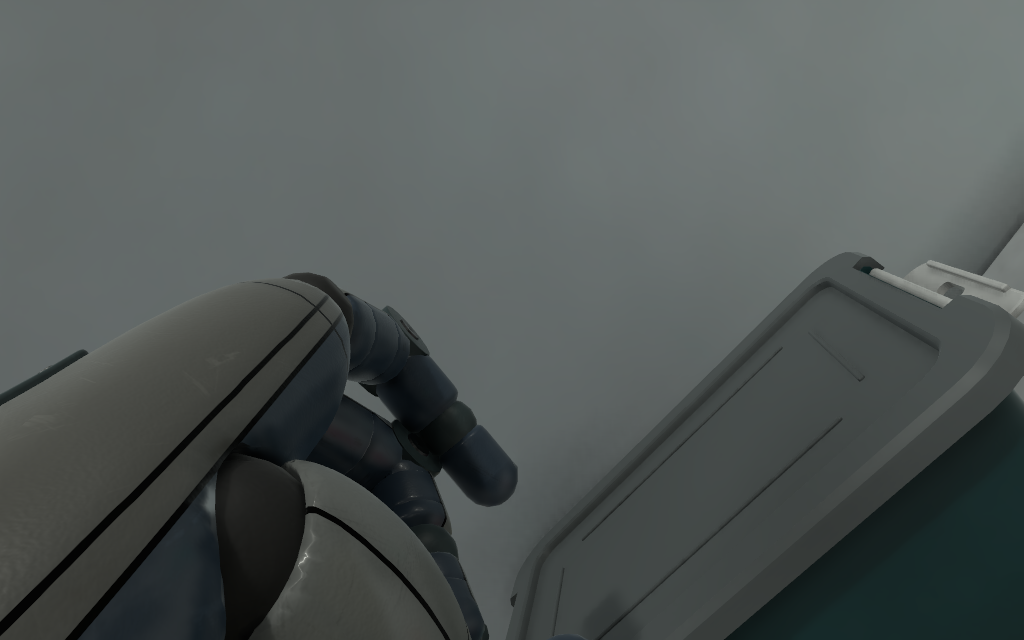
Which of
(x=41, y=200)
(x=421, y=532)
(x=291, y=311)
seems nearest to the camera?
(x=291, y=311)

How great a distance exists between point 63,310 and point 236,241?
0.099 metres

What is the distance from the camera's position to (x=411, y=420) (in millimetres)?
170

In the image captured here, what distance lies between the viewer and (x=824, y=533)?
0.658 feet

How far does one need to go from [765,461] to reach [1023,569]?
7.7 centimetres

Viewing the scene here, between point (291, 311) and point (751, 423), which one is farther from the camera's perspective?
point (751, 423)

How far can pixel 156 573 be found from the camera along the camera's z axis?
0.064m

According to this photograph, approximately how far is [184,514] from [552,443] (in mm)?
365

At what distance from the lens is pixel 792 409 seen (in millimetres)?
271

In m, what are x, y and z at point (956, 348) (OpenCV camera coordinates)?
(0.121, 0.008, 0.202)

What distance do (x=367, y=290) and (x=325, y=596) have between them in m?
0.355

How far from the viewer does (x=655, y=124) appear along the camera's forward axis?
17.65 inches

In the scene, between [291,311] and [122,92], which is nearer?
[291,311]

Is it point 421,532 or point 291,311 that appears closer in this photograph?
point 291,311

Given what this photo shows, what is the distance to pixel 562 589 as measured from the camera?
33.3 centimetres

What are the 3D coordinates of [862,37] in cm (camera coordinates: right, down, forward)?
(22.1, -17.8, 46.6)

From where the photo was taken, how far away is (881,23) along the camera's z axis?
1.536 feet

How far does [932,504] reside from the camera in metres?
0.209

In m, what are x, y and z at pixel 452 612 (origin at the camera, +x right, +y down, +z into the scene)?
(-0.007, 0.036, 0.091)

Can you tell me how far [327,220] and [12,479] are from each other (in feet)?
1.227

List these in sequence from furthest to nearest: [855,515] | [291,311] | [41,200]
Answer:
[41,200] → [855,515] → [291,311]

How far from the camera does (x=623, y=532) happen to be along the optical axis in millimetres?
322

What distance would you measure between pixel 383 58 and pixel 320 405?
373 mm
